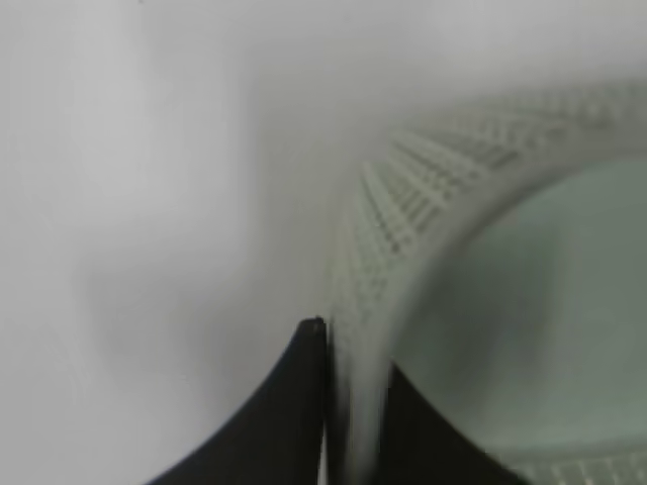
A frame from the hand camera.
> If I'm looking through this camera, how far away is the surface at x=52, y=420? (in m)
I'd estimate 0.146 meters.
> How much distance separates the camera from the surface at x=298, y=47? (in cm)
Roughly 11.8 centimeters.
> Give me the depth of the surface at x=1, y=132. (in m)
Somewhere near 0.118 meters.
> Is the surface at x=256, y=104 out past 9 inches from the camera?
No
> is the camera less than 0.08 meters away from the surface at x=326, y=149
No
